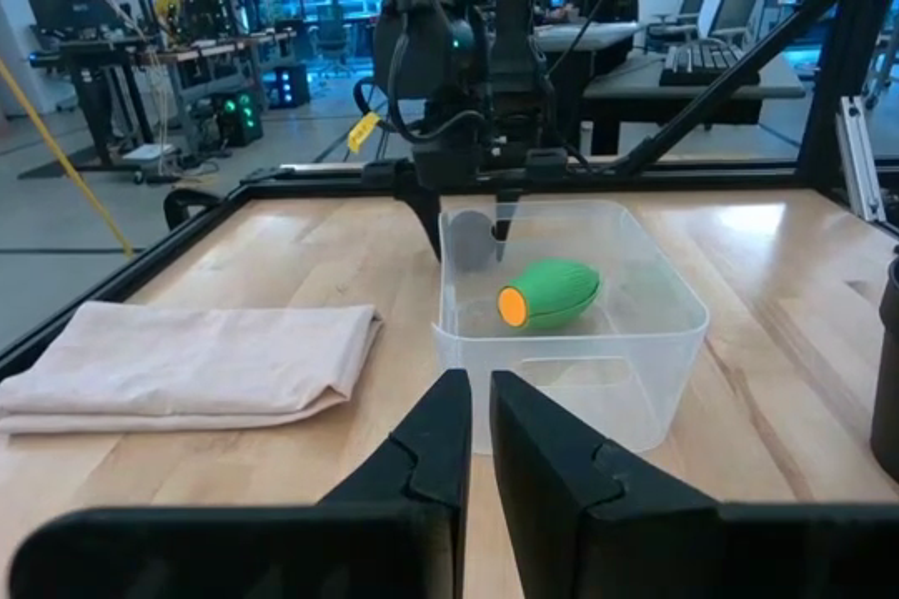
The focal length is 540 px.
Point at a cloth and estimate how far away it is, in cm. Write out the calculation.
Position in the image: (147, 368)
Endpoints: (32, 367), (362, 367)
Apparent size = 362 − 32 = 330 px
Actual size ≈ 22.4 cm
Depth = focal length × actual size / apparent size = 540 × 22.4 / 330 = 36.7 cm
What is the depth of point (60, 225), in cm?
304.7
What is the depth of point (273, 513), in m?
0.035
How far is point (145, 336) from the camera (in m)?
0.395
